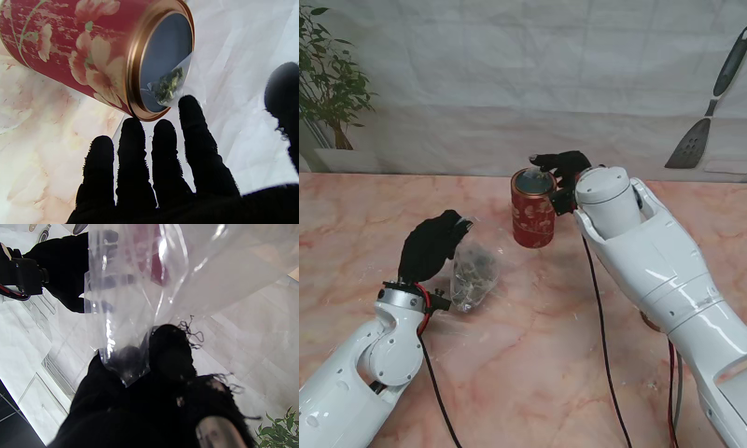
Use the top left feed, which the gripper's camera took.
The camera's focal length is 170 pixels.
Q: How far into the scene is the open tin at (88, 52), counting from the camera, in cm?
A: 12.0
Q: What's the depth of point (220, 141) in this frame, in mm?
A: 287
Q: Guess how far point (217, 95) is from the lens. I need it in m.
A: 0.324
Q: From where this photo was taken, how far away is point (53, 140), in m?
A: 0.285
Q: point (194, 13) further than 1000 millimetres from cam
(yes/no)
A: No
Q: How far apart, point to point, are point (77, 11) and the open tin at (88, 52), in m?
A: 0.031
